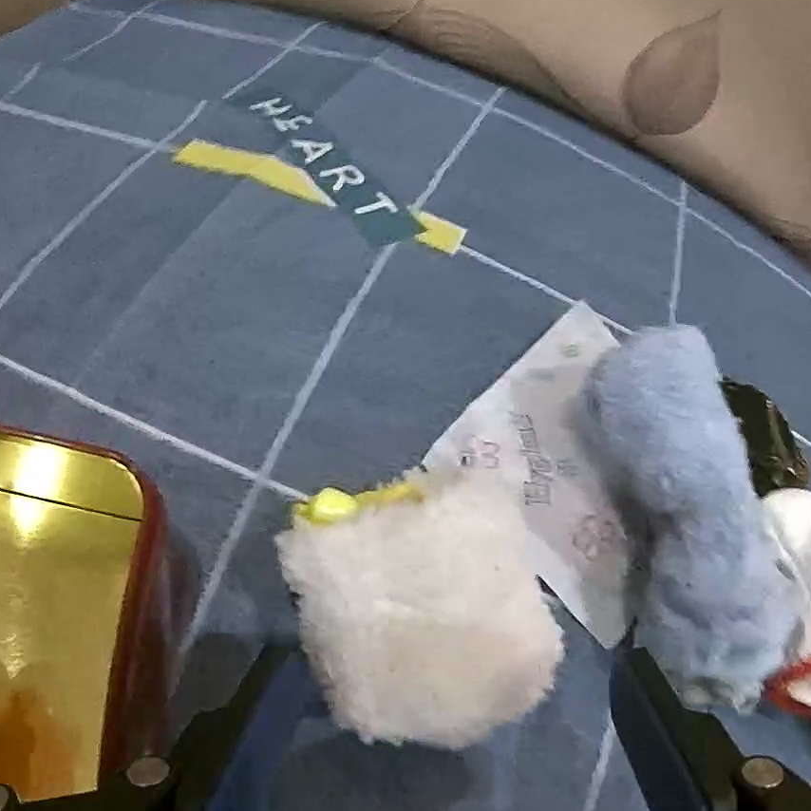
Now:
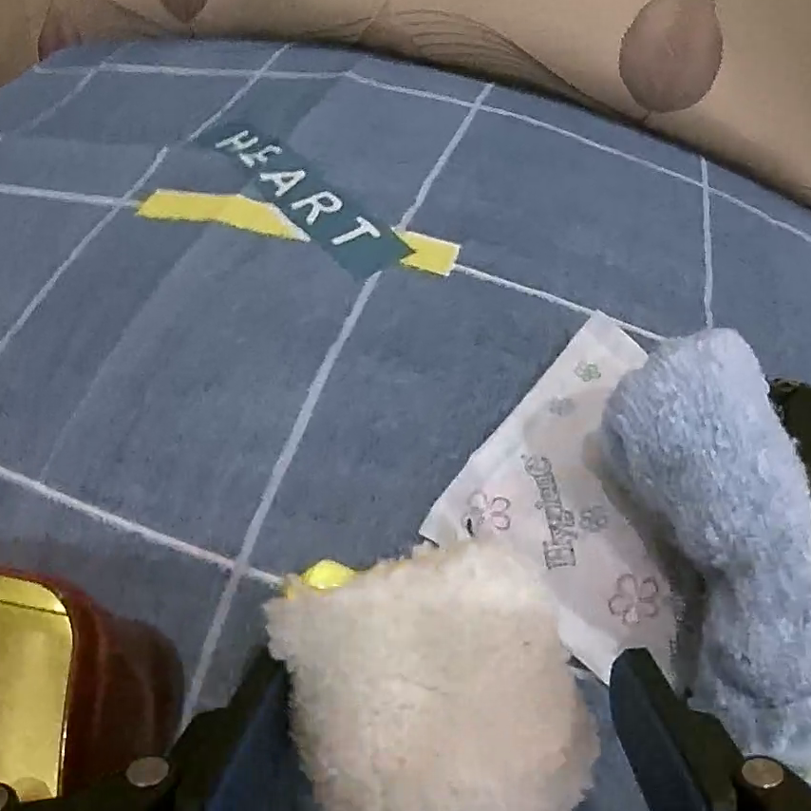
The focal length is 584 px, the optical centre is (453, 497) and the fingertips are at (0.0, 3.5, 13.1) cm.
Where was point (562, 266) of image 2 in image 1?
[553, 259]
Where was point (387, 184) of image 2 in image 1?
[406, 167]
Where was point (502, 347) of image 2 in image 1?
[497, 321]
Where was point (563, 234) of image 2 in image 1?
[556, 231]
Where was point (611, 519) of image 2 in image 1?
[580, 470]
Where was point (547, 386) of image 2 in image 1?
[533, 357]
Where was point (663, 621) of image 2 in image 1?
[617, 558]
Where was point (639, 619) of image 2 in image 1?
[598, 555]
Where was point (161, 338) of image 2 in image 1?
[194, 276]
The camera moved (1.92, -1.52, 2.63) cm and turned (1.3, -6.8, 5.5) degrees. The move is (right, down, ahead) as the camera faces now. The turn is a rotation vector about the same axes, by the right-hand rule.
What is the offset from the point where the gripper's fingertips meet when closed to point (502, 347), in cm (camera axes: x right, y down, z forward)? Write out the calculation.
Match in image 1: (497, 321)
Lens distortion: small
Without the rotation = (497, 321) rotated by (-1.3, 6.8, -5.5) degrees = (550, 326)
Shift in x = 550 - 502 = 48 px
Pixels from centre = 550 - 453 = 97 px
Depth = (focal length * move right - pixels from centre * move ahead) / shift = (584 * 1.92 - 97 * 2.63) / 48 = (1121.28 - 255.11) / 48 = 866.17 / 48 = 18.0 cm
Right of the camera: about 1.5 cm
Down from the camera: about -4.8 cm
Offset = (right, down, depth) - fingertips = (1.5, -4.8, 18.0) - (0.0, 3.5, 13.1) = (1.5, -8.3, 4.9) cm
Would the fingertips close on that exact spot? no
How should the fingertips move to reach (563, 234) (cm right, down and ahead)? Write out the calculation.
Match in image 1: (556, 231)
Lens distortion: too large to triangulate
Depth by eye: about 21.6 cm
Right of the camera: about 4.4 cm
Down from the camera: about -10.6 cm
Offset = (right, down, depth) - fingertips = (4.4, -10.6, 21.6) - (0.0, 3.5, 13.1) = (4.4, -14.1, 8.5) cm
Would the fingertips close on that exact spot? no
